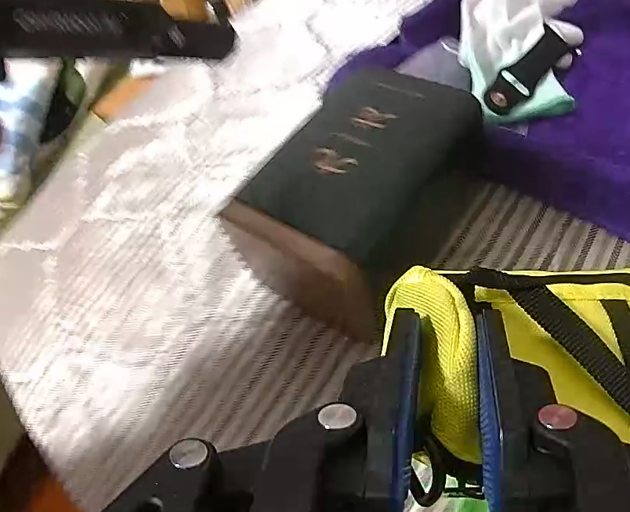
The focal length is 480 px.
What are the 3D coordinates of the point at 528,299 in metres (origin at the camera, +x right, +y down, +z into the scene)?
(0.059, 0.013, 0.126)

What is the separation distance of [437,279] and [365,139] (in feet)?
0.352

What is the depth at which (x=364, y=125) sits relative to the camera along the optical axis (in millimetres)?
222

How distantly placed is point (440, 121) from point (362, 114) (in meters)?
0.039

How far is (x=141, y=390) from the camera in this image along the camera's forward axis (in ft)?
0.832

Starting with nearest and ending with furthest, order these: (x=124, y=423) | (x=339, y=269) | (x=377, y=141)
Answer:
1. (x=339, y=269)
2. (x=377, y=141)
3. (x=124, y=423)

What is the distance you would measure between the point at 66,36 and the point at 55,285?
24.9 cm

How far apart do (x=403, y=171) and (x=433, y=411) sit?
4.65 inches

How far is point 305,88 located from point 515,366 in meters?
0.316

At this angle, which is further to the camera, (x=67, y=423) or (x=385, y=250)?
(x=67, y=423)

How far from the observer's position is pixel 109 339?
27.9 cm

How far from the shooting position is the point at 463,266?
0.779 ft

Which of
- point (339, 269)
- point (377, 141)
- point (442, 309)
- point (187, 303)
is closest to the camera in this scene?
point (442, 309)

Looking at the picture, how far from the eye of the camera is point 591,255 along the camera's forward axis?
0.217 meters

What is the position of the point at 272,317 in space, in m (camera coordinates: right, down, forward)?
(-0.023, 0.033, 0.254)

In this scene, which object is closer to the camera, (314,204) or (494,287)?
(494,287)

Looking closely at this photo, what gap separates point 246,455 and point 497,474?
42 mm

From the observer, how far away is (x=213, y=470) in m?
0.075

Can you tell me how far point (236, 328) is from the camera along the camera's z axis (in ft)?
0.843

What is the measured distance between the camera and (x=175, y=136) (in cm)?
37.4

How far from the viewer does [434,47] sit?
0.308m

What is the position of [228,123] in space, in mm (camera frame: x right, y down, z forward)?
(-71, -100, 363)
